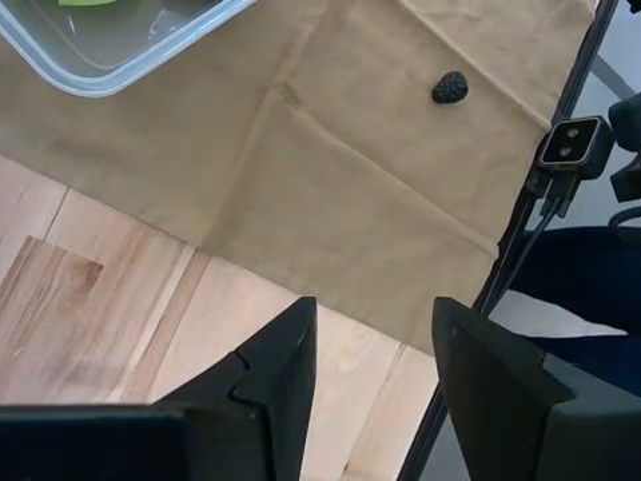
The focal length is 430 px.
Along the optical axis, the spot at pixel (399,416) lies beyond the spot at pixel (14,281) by 96 millimetres.
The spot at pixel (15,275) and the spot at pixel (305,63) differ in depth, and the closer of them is the spot at pixel (15,275).
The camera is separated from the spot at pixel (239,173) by 294 millimetres.
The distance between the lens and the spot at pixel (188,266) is 288 millimetres.
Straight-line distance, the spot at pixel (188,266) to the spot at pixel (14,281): 96 millimetres.
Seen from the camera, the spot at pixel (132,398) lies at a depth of 282 millimetres.
